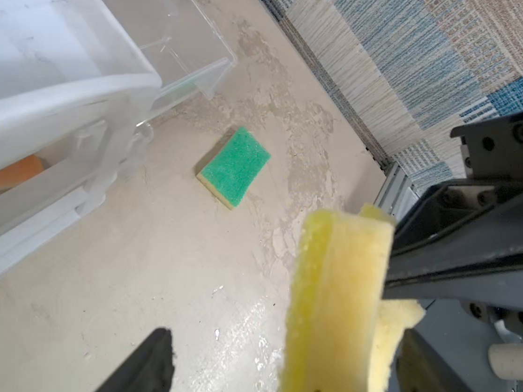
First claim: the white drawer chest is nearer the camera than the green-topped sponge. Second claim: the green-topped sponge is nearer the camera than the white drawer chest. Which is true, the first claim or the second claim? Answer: the first claim
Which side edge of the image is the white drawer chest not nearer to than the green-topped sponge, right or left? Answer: right
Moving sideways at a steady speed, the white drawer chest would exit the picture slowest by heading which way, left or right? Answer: right
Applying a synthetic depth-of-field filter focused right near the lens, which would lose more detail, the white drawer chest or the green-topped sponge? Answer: the green-topped sponge
